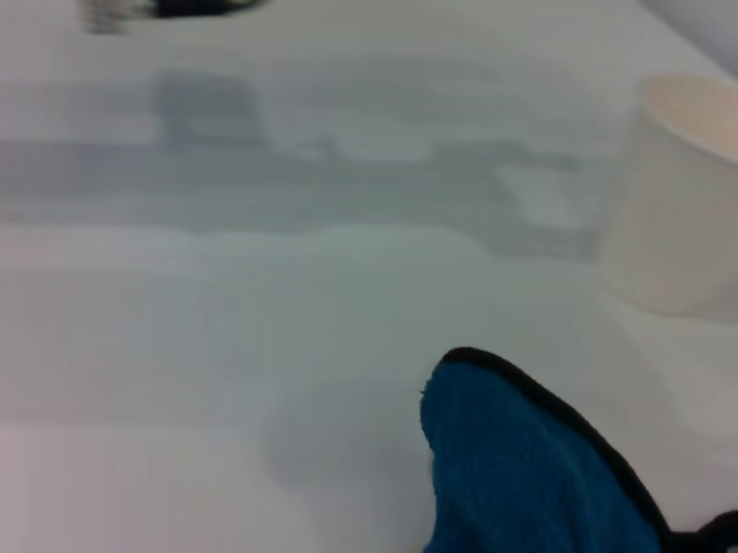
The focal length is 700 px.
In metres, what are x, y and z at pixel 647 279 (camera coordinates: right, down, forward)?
(0.121, 0.001, 0.314)

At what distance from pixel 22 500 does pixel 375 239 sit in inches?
7.37

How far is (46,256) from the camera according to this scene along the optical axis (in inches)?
12.22

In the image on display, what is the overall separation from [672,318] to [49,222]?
29.2 cm

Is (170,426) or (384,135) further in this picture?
(384,135)

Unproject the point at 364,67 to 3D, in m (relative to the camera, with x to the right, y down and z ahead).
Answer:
(-0.008, -0.142, 0.470)

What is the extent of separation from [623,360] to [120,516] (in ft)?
0.691

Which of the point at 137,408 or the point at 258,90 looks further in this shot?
the point at 258,90

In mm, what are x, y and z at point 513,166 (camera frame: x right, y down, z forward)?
(80, -65, 408)

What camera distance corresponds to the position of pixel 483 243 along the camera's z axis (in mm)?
354

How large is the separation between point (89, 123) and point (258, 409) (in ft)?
0.691

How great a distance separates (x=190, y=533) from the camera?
0.230m

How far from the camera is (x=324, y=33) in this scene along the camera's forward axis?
49.7 centimetres

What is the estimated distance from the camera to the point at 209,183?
0.360 meters

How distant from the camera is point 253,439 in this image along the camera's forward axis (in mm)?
258

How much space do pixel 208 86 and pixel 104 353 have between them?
0.689 ft

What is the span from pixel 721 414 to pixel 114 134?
32.6 cm

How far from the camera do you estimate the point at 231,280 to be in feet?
1.029

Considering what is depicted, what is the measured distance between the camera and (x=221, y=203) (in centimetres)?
35.1

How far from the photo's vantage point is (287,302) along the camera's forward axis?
30.8cm

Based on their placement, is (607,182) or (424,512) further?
(607,182)
